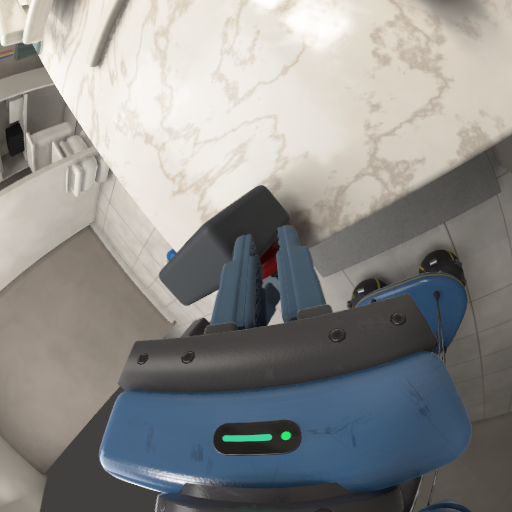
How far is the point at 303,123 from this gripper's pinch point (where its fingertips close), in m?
0.15

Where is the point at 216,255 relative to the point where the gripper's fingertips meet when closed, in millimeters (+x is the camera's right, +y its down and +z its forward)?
(-38, 4, 18)

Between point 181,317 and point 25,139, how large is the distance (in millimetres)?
2523

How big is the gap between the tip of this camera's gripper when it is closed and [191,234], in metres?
0.28

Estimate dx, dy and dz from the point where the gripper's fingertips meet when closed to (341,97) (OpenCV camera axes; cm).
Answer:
(7.4, -14.9, 3.1)

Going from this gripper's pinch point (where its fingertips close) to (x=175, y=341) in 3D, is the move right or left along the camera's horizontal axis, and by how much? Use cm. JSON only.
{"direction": "left", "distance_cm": 3.5}

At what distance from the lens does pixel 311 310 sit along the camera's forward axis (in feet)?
0.26

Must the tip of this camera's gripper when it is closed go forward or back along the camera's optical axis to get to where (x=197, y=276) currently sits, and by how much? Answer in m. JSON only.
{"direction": "forward", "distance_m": 0.046}

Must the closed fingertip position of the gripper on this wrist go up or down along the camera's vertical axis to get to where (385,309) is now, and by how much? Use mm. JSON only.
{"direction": "down", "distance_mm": 20}

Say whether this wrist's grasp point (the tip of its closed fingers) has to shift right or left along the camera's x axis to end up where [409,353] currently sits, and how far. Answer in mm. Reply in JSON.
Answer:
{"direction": "right", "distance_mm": 29}

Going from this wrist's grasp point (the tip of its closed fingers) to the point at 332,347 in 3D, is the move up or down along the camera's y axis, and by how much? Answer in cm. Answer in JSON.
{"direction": "down", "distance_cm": 2.8}

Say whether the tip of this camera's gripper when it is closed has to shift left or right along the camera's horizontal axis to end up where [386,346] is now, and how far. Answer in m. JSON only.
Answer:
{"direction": "right", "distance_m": 0.024}

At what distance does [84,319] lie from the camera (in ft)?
6.61

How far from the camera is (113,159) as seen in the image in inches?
15.45

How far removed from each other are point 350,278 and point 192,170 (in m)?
1.13

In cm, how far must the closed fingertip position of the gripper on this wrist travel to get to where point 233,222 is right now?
4.2

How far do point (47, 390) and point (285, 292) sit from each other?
111.09 inches

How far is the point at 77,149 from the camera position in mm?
1370

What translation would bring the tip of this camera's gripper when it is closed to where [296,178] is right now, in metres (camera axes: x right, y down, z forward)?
(0.037, -0.084, 0.105)

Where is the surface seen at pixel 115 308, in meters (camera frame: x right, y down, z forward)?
(-1.581, 0.591, 2.298)
